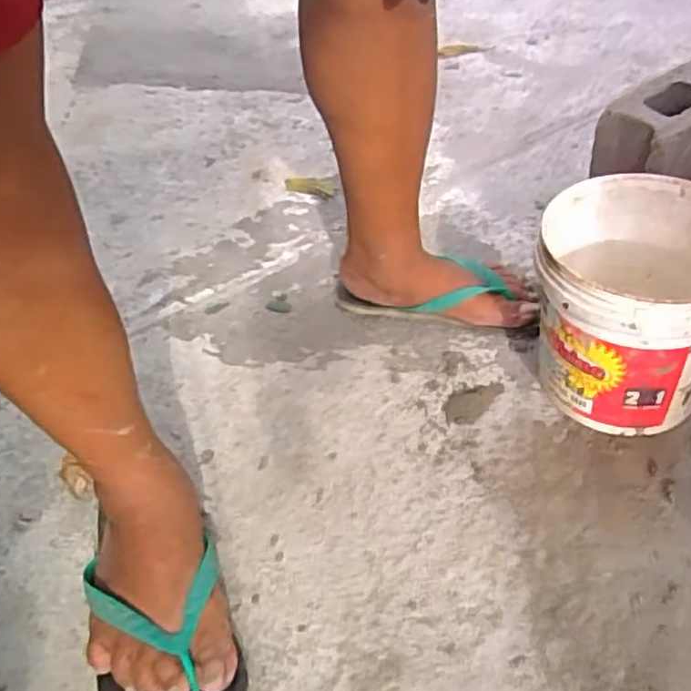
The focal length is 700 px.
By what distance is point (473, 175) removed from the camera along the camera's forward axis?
1070 mm

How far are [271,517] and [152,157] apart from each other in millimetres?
720

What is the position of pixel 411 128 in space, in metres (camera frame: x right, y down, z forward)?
(0.065, -0.206, 0.665)

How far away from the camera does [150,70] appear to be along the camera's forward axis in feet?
4.810

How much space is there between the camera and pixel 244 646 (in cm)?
58.0

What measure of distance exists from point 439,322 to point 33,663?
0.511 metres

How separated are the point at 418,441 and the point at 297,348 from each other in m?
0.197

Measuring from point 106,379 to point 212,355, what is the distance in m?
0.318

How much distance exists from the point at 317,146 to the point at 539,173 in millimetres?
372

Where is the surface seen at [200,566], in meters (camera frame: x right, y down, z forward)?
(-0.113, 0.177, 0.585)

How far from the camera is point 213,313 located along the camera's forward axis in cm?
88.8

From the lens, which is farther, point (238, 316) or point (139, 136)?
point (139, 136)

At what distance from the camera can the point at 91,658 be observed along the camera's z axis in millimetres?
567

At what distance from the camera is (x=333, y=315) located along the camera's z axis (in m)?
0.871

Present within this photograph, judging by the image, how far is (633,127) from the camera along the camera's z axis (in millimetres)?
783

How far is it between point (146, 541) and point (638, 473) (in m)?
0.436

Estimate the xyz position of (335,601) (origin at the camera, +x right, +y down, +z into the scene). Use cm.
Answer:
(-0.6, 21.3, 59.4)

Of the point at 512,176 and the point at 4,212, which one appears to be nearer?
the point at 4,212

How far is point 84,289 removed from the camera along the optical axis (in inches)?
18.99

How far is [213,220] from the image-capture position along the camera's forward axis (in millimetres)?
1039

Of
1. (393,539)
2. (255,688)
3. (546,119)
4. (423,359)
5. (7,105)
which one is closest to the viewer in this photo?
(7,105)

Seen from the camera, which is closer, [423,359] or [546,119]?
[423,359]

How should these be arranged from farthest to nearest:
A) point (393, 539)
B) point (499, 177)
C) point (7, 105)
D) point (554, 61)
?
1. point (554, 61)
2. point (499, 177)
3. point (393, 539)
4. point (7, 105)
